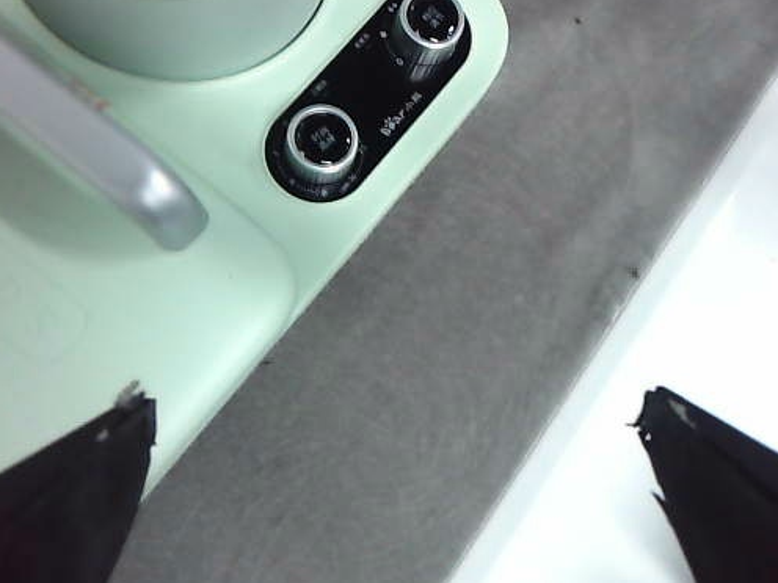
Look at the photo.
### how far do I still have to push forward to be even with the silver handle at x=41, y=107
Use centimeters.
14.8 centimeters.

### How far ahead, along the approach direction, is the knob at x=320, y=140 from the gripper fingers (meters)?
0.216 meters.

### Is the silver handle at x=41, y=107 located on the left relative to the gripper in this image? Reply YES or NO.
YES.

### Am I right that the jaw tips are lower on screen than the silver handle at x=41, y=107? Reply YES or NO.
YES.

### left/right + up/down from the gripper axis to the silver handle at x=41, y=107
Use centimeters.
Left by 12.8 centimeters / up by 2.7 centimeters.

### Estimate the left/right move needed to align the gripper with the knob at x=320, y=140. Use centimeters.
Left by 3.8 centimeters.

